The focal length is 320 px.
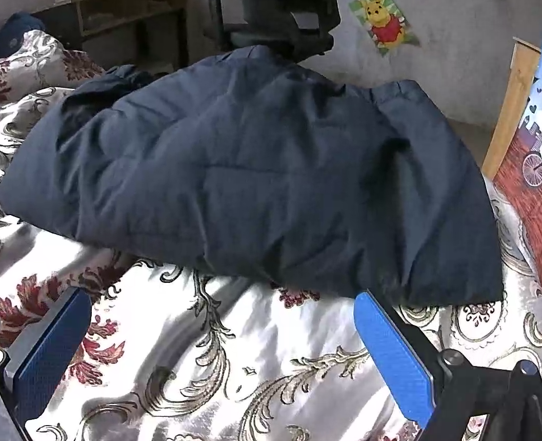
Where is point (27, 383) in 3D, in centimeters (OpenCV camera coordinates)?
(-6.2, 4.5, 5.6)

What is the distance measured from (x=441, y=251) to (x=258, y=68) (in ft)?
0.831

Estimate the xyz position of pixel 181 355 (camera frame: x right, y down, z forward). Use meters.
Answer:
(-0.073, 0.118, 0.247)

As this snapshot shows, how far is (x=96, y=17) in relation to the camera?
864mm

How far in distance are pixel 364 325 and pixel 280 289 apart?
0.665ft

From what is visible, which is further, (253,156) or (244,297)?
(244,297)

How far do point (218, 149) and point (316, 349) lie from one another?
0.625 feet

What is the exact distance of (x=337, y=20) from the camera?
3.529ft

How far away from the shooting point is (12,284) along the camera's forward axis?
22.9cm

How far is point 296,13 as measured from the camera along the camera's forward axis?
0.956 metres

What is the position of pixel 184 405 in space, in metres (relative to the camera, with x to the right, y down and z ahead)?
(-0.063, 0.150, 0.214)

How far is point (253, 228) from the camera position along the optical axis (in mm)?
234

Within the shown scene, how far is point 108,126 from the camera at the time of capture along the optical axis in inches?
10.76

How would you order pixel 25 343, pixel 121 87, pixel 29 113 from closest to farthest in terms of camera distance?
pixel 25 343 → pixel 121 87 → pixel 29 113

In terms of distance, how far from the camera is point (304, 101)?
11.34 inches

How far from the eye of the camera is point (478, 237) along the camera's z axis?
9.38 inches

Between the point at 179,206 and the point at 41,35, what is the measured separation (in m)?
0.891

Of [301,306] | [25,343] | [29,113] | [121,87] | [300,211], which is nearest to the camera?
[25,343]

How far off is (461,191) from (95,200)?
1.084ft

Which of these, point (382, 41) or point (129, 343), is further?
point (382, 41)

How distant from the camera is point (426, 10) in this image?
142.4cm

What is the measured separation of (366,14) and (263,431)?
6.561 feet
